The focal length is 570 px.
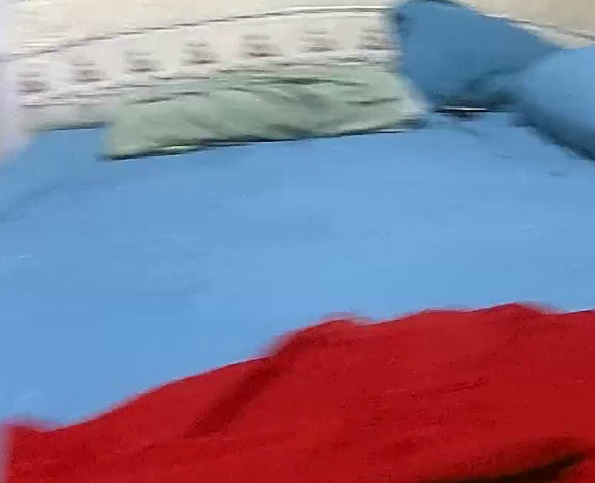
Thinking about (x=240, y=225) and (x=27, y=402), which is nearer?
(x=27, y=402)

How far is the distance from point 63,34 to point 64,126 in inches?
10.33

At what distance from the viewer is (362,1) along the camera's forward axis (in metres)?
1.43

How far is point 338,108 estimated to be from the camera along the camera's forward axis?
1.14 m

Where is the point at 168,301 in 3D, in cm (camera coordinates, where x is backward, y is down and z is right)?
(-46.7, 4.8, -10.8)

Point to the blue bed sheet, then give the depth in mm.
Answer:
[167, 267], 540 mm

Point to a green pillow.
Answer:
[259, 114]

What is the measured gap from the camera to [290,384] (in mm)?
337

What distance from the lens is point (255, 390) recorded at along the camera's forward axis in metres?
0.33

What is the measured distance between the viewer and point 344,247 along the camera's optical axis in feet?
1.84

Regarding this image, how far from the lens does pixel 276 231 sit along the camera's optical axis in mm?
615

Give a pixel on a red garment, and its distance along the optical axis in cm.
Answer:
(359,435), 27.9 cm

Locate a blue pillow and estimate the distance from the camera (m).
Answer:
(458, 45), 1.340 m

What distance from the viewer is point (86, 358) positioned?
1.266ft

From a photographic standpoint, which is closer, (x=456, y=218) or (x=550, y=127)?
(x=456, y=218)

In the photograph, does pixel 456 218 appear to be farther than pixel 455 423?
Yes

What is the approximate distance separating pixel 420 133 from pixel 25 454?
0.98m

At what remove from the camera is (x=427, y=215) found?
64.9 centimetres

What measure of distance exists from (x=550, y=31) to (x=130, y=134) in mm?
1193

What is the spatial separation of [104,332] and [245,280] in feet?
0.44

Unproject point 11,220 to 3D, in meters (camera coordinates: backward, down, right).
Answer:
(-0.733, -0.047, -0.402)
